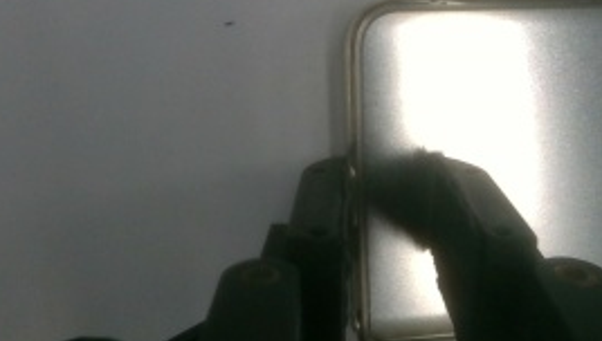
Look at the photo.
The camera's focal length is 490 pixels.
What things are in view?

Dark gripper fingers, a shiny silvery object with a raised rim, a plain grey surface and a small dark speck are in view.

What's the distance to the spot at 216,128 from the camera position? (Unit: centimetres) Tell me briefly.

Maybe 10.9 centimeters.

The spot at 124,281 vs the spot at 542,279: is the first one farther from the camera?

yes

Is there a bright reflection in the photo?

Yes, there is.

What depth would a depth sensor at the camera report for the spot at 149,70? (Unit: centimetres) Answer in a sentence.

That's 10.6 centimeters.

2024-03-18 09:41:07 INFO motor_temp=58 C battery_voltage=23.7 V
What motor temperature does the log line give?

The log line gives a motor temperature of 58 C.

Determine whether the spot at 594,164 is positioned at a distance of less than 26 centimeters from the camera.

yes

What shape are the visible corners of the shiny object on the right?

They are rounded.

